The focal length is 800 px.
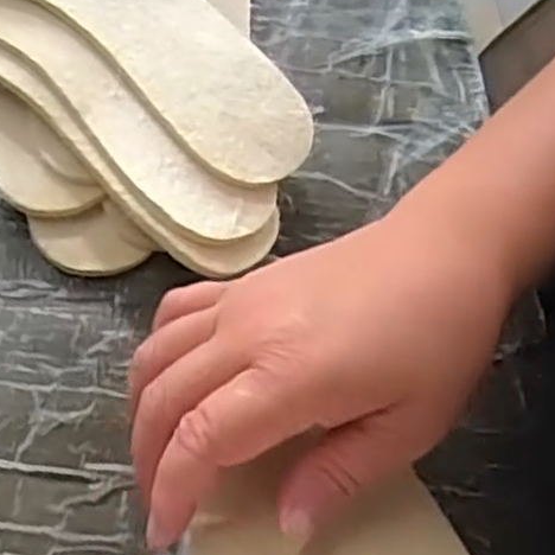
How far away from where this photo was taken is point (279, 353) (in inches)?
10.39

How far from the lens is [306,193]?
0.394 meters

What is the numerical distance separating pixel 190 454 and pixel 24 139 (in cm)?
17.8

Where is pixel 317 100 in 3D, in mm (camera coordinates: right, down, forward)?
(21, -94, 419)

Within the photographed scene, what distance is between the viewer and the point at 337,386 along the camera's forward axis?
0.262 metres

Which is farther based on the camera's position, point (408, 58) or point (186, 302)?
point (408, 58)

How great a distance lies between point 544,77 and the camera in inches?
14.07

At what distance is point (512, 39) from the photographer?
1274 mm

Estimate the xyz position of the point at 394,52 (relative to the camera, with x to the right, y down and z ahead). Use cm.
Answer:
(6.4, -12.4, 43.8)

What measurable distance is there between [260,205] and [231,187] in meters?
0.015

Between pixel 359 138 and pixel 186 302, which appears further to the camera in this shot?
pixel 359 138

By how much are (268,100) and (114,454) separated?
0.168 metres

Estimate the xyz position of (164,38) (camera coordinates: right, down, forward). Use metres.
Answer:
(-0.053, -0.113, 0.363)

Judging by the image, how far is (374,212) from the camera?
1.299ft

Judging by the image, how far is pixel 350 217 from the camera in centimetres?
39.3

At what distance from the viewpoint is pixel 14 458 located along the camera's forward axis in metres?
0.325

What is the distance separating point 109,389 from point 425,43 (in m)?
0.254

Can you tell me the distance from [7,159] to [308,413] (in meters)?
0.185

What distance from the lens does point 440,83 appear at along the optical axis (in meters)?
0.436

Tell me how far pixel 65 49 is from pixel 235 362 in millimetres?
175
